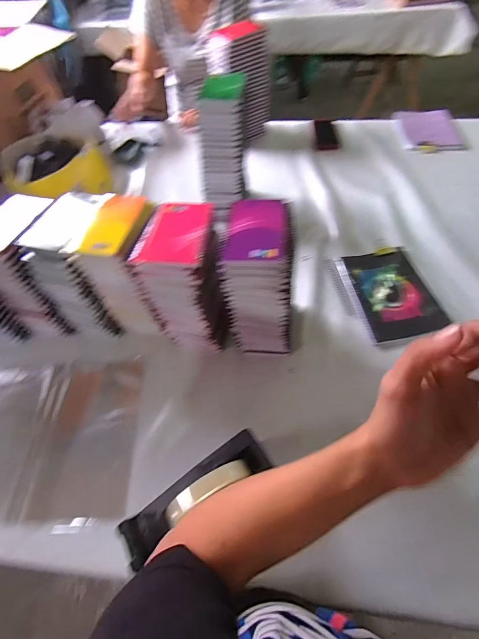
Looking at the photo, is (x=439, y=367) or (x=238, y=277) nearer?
(x=439, y=367)

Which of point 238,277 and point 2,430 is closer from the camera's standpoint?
point 238,277

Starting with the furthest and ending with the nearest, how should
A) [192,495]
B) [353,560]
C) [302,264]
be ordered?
1. [302,264]
2. [353,560]
3. [192,495]

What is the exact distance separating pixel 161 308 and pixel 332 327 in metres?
0.33

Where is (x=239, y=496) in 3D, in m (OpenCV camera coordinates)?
(0.000, 0.141, 0.271)

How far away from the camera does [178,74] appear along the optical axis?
116.3 cm

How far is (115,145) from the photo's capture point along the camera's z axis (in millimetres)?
1027

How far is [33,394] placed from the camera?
58.3 centimetres

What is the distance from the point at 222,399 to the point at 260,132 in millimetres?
859

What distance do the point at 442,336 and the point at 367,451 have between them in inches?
3.73

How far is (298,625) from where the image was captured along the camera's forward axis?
22.7 centimetres

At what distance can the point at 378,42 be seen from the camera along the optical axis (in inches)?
69.17

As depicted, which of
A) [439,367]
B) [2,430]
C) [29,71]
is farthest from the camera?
[29,71]

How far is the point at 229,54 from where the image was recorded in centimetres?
80.0

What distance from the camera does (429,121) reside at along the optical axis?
100.1 cm

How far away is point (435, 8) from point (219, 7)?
1.29 metres

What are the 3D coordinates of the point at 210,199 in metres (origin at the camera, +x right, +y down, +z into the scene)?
(-0.070, -0.292, 0.788)

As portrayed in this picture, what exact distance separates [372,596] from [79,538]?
39.5cm

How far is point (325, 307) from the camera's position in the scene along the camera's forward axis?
66.2cm

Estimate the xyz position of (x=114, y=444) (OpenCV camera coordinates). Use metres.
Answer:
(-0.201, 0.199, 0.541)

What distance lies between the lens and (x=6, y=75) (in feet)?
2.70

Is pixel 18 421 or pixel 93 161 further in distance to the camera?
pixel 93 161

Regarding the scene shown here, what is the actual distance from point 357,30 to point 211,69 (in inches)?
58.23
